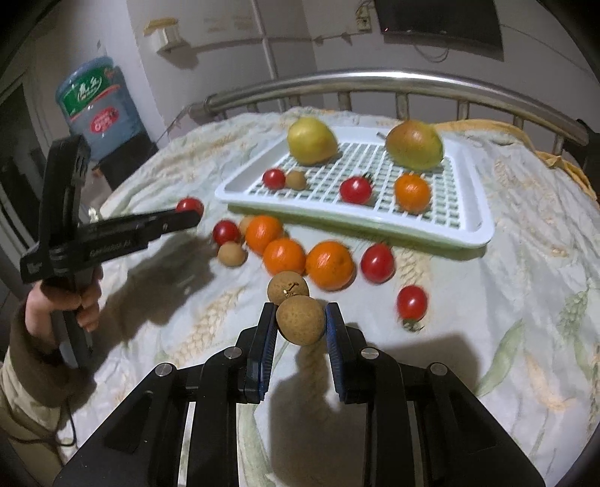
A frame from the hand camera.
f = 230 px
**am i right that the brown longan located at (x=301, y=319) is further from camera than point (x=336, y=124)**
No

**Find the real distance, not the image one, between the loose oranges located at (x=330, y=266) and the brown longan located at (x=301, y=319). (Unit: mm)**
69 mm

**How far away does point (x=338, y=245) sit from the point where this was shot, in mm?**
178 mm

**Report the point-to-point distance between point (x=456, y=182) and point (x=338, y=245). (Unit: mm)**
208 mm

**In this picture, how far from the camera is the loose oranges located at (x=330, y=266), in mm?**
170 mm

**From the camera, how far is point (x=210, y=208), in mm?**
316 mm

